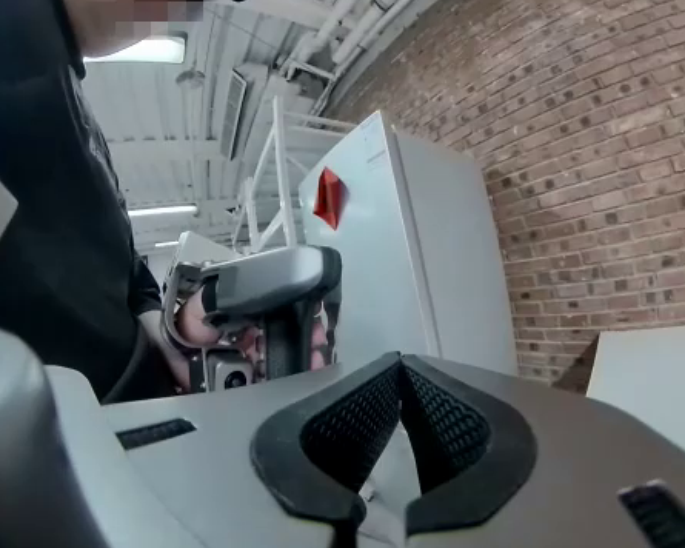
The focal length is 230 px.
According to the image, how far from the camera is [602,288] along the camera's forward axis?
1.547 feet

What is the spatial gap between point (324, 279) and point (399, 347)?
1.524 feet

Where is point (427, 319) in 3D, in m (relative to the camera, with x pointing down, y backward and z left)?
(0.101, -0.473, -0.176)

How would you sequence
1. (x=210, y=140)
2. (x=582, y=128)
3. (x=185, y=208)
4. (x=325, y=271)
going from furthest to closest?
(x=185, y=208) > (x=210, y=140) > (x=582, y=128) > (x=325, y=271)

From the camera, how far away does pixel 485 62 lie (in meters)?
0.605

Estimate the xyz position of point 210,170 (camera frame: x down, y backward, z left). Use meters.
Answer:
(-1.193, -2.606, 1.675)

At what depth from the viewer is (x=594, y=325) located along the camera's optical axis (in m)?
0.510

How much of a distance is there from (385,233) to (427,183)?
177 mm

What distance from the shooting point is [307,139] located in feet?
3.345

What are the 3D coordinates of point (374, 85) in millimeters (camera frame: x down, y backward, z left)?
(-1213, -1202, -151)

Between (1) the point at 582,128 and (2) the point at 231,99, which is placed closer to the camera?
(1) the point at 582,128

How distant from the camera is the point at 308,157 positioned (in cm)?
112.7

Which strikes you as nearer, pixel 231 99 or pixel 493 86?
pixel 493 86

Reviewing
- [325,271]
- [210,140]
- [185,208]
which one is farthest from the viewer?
[185,208]

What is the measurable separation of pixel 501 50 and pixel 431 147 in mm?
668

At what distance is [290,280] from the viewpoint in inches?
5.27

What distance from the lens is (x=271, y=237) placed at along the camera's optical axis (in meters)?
1.211

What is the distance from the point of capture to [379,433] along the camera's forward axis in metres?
0.098

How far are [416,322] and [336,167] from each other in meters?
0.452

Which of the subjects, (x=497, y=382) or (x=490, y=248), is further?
(x=490, y=248)

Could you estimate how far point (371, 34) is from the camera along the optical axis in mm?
914

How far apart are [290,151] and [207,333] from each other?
110.2 centimetres

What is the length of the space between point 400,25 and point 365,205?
1.399 metres
